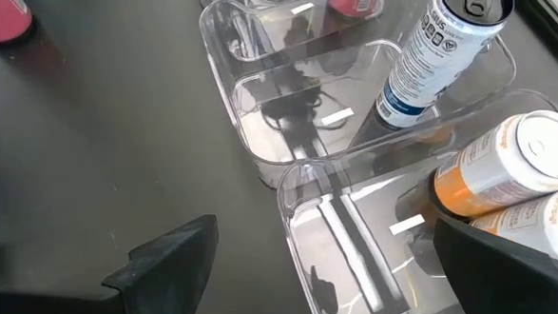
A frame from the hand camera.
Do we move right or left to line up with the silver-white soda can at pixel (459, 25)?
Right, judging by the image.
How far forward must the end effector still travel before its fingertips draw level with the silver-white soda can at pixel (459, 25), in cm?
Still 14.7 cm.
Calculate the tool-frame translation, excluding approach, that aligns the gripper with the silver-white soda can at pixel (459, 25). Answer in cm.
The gripper should go 10.4 cm to the right and 7.8 cm up.
